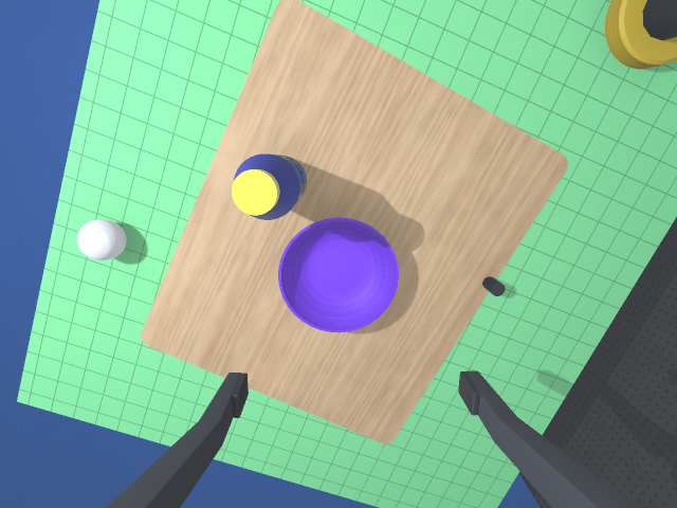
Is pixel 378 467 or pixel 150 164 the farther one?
pixel 378 467

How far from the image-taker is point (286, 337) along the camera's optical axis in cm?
43.5

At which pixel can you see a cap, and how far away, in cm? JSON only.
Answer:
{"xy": [493, 286], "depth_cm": 40.1}

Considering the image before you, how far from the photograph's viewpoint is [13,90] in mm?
997

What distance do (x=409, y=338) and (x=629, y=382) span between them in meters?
0.409

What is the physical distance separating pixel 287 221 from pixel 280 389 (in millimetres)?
211

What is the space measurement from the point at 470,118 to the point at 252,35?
0.233 m

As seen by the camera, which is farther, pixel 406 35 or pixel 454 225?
pixel 454 225

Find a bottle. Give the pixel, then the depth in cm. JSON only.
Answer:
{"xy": [264, 188], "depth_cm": 24.1}

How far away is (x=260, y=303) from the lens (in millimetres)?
424

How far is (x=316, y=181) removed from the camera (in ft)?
1.283

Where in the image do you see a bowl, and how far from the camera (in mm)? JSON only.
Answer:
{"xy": [339, 274], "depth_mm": 413}

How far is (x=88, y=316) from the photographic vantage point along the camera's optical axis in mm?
423

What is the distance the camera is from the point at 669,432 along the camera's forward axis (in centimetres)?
49.9

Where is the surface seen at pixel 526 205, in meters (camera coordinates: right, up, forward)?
(0.208, 0.053, 0.403)

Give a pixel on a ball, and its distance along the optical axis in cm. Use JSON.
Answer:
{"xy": [102, 239], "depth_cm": 36.2}

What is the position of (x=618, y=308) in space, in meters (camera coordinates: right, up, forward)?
(0.336, -0.065, 0.438)

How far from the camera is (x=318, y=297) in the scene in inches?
16.41

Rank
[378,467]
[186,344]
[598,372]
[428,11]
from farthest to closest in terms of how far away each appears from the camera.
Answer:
[598,372]
[378,467]
[186,344]
[428,11]

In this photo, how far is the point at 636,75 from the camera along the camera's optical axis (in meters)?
0.374

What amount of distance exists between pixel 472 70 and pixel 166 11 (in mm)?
304
